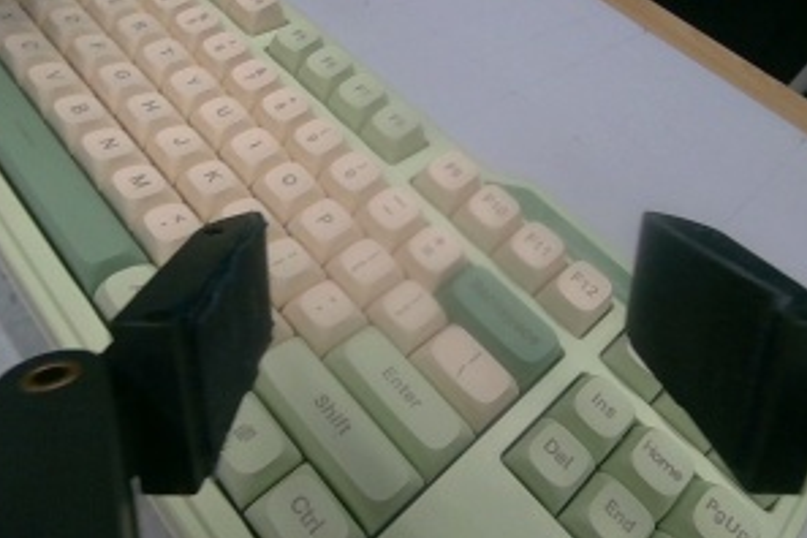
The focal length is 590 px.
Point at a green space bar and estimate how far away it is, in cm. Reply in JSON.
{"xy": [93, 243], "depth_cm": 16.0}
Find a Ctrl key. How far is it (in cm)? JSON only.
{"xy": [297, 517], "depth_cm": 12.7}
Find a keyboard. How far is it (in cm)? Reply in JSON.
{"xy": [134, 104], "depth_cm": 19.4}
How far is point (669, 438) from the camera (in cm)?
15.2
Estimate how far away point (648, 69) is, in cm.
35.7
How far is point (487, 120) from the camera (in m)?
0.287
